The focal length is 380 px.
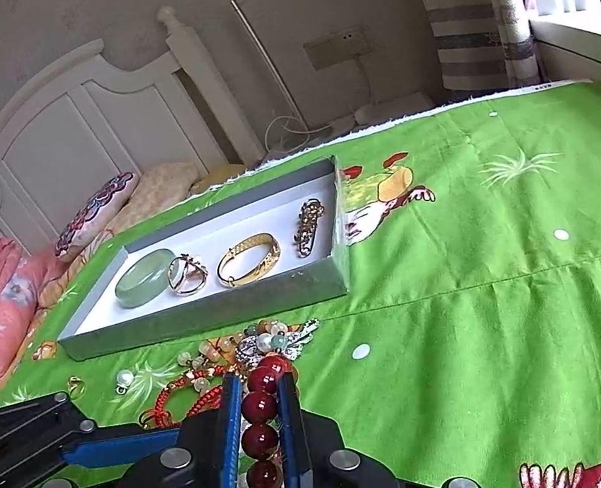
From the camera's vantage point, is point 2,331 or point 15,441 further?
point 2,331

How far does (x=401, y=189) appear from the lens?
0.327 m

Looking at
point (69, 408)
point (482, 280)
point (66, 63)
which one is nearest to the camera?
point (69, 408)

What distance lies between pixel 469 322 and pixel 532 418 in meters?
0.065

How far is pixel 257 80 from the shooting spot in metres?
1.099

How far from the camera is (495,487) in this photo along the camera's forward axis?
0.112 meters

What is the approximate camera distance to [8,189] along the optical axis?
1402 mm

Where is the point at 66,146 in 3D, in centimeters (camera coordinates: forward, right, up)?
(125.5, -89.2, 40.9)

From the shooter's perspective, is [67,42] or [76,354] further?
[67,42]

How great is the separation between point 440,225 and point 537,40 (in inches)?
18.53

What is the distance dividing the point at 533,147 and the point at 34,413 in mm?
405

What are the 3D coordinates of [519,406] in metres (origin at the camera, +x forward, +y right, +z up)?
(0.134, 0.097, -0.066)

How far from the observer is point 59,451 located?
126 mm

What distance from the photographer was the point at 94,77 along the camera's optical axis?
1085mm

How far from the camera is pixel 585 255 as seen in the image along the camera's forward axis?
175 millimetres

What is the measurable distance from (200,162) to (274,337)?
113.0 centimetres

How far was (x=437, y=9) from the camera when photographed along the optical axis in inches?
26.18

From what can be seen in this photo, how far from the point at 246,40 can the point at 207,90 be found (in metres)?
0.198

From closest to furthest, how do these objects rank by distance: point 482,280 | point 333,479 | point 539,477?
point 333,479 → point 539,477 → point 482,280

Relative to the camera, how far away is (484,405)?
0.143 m

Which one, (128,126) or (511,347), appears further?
(128,126)

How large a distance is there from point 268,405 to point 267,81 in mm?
1133

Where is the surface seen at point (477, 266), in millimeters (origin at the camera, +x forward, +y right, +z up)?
(211, 106, -11)
